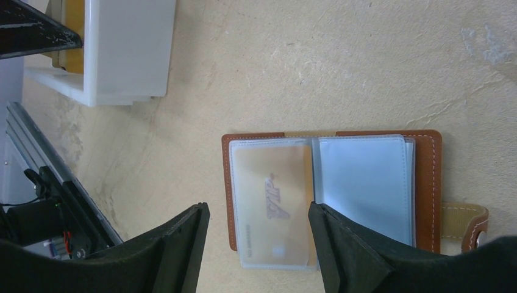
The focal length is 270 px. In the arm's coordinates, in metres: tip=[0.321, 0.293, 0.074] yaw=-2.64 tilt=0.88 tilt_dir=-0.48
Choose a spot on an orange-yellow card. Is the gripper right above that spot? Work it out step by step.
Orange-yellow card: pixel (271, 195)
Where the gripper would land: (292, 182)
Offset right in the image ~ -0.013 m
Offset up in the image ~ -0.010 m
Image right, in the arm's axes = (cos(yaw), sin(yaw)) = (cos(-2.64), sin(-2.64)) = (-0.877, -0.481)
Image up, in the arm's axes = (-sin(yaw), cos(yaw)) = (0.481, -0.877)
Move = offset right * image right + offset up * image up = -0.013 * (-0.877, -0.481) + (-0.010) * (0.481, -0.877) = (0.007, 0.015) m
Target = tip + move = (0.321, 0.293) + (0.007, 0.015) = (0.328, 0.308) m
Length of the move = sqrt(0.007**2 + 0.015**2) = 0.017 m
Lined up (within 0.02 m)? 0.017 < 0.02, so yes
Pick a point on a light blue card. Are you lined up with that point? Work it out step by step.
Light blue card: pixel (363, 186)
Where the gripper would land: (292, 182)
Offset right in the image ~ 0.045 m
Offset up in the image ~ 0.003 m
Image right, in the arm's axes = (cos(yaw), sin(yaw)) = (cos(-2.64), sin(-2.64)) = (-0.877, -0.481)
Image up, in the arm's axes = (-sin(yaw), cos(yaw)) = (0.481, -0.877)
Move = offset right * image right + offset up * image up = 0.045 * (-0.877, -0.481) + 0.003 * (0.481, -0.877) = (-0.038, -0.024) m
Target = tip + move = (0.321, 0.293) + (-0.038, -0.024) = (0.283, 0.269) m
Length of the move = sqrt((-0.038)**2 + (-0.024)**2) = 0.045 m
Lined up (within 0.02 m)? 0.045 >= 0.02, so no
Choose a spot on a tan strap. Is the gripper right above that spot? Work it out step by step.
Tan strap: pixel (466, 223)
Where the gripper would land: (292, 182)
Offset right in the image ~ 0.098 m
Offset up in the image ~ -0.012 m
Image right, in the arm's axes = (cos(yaw), sin(yaw)) = (cos(-2.64), sin(-2.64)) = (-0.877, -0.481)
Image up, in the arm's axes = (-sin(yaw), cos(yaw)) = (0.481, -0.877)
Move = offset right * image right + offset up * image up = 0.098 * (-0.877, -0.481) + (-0.012) * (0.481, -0.877) = (-0.092, -0.037) m
Target = tip + move = (0.321, 0.293) + (-0.092, -0.037) = (0.229, 0.256) m
Length of the move = sqrt((-0.092)**2 + (-0.037)**2) = 0.099 m
Lined up (within 0.02 m)? 0.099 >= 0.02, so no
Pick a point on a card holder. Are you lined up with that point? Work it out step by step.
Card holder: pixel (428, 183)
Where the gripper would land: (292, 182)
Offset right in the image ~ 0.079 m
Offset up in the image ~ 0.009 m
Image right, in the arm's axes = (cos(yaw), sin(yaw)) = (cos(-2.64), sin(-2.64)) = (-0.877, -0.481)
Image up, in the arm's axes = (-sin(yaw), cos(yaw)) = (0.481, -0.877)
Move = offset right * image right + offset up * image up = 0.079 * (-0.877, -0.481) + 0.009 * (0.481, -0.877) = (-0.065, -0.046) m
Target = tip + move = (0.321, 0.293) + (-0.065, -0.046) = (0.256, 0.247) m
Length of the move = sqrt((-0.065)**2 + (-0.046)**2) = 0.080 m
Lined up (within 0.02 m)? 0.080 >= 0.02, so no
